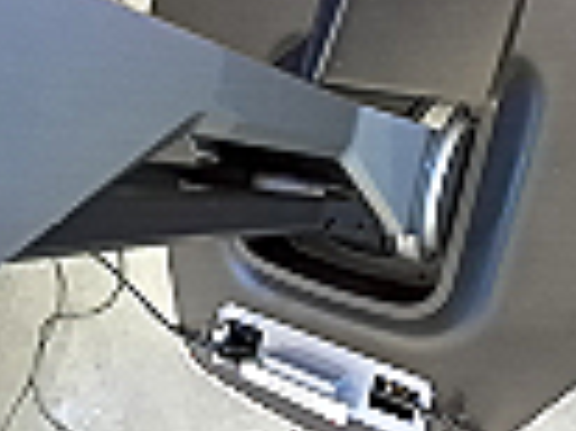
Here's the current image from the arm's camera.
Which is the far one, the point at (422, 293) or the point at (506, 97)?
the point at (422, 293)
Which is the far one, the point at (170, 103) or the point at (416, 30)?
the point at (416, 30)
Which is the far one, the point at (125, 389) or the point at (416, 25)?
the point at (125, 389)
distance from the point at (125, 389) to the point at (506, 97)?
103.2 cm
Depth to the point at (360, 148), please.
29.1 cm
